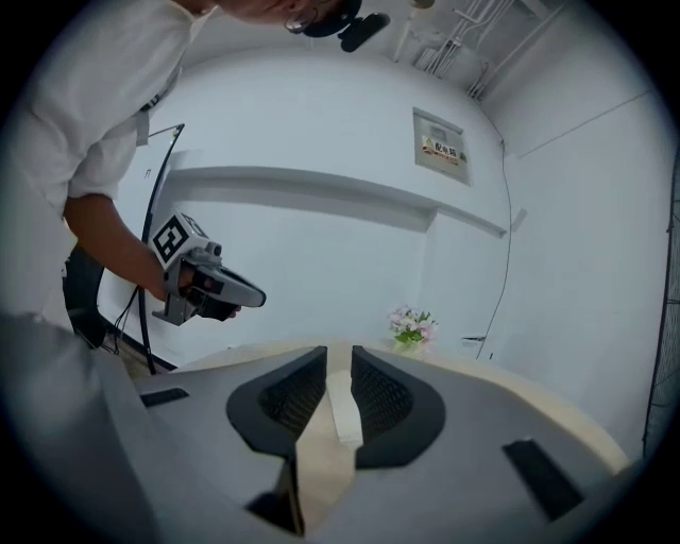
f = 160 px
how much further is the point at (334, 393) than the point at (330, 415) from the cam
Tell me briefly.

Estimated 2.0 in.

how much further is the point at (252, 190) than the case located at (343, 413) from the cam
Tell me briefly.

Estimated 22.8 in.

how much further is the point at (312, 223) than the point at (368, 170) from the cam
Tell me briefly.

Estimated 4.7 in.

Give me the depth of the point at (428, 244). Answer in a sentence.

I'd say 35.1 in.

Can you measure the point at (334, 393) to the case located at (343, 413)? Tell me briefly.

~2.4 in

